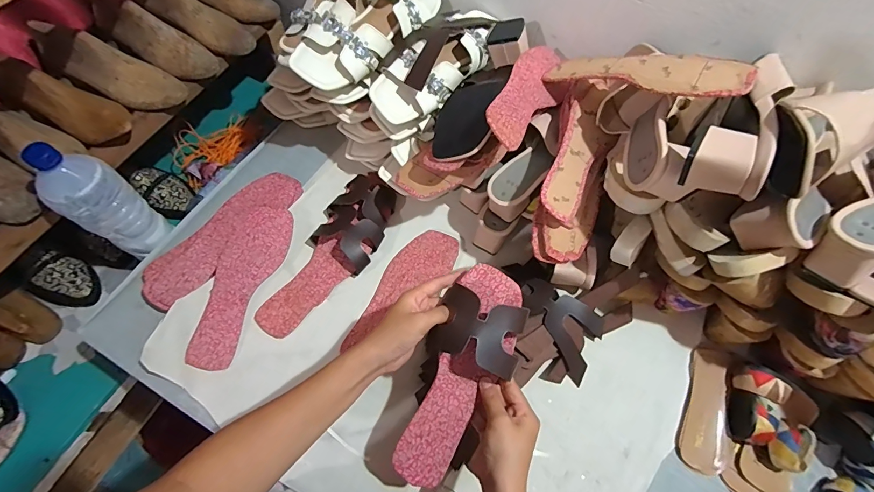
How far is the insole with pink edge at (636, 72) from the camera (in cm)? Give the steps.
Endpoints: (555, 66), (754, 81)
Physical size: about 23.5 cm
Size in pixels = sqrt((754 - 555)^2 + (81 - 66)^2) = 200 px
Focal length: about 400 px
Depth = focal length * physical size / size in pixels = 400 * 23.5 / 200 = 47.0 cm
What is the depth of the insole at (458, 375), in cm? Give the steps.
Endpoints: (499, 269), (405, 480)
Physical size: about 25.3 cm
Size in pixels = sqrt((499 - 405)^2 + (480 - 269)^2) = 231 px
Depth = focal length * physical size / size in pixels = 400 * 25.3 / 231 = 43.8 cm
